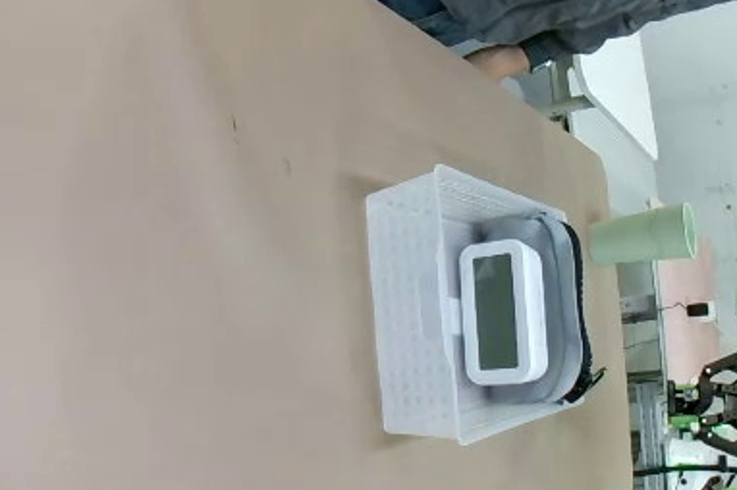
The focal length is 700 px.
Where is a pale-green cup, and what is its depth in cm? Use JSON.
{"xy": [660, 232], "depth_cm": 100.4}
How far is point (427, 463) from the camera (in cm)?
60.0
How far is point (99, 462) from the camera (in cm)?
32.4
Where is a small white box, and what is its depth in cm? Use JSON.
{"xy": [425, 218], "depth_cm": 52.3}
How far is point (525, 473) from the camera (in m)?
0.778
